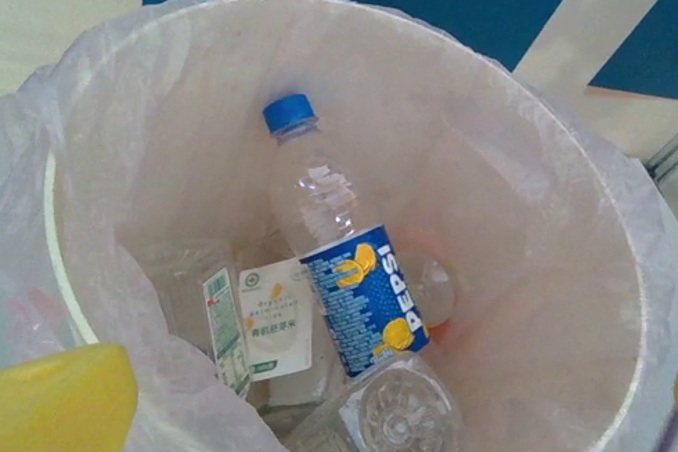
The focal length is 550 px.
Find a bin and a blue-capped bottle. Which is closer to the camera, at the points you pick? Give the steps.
Bin: pixel (136, 140), depth ≈ 22.9 cm
Blue-capped bottle: pixel (332, 230), depth ≈ 32.2 cm
Compare the depths: 22.9 < 32.2
Answer: bin
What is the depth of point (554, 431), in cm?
21.4
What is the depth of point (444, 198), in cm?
37.8
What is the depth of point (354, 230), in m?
0.324
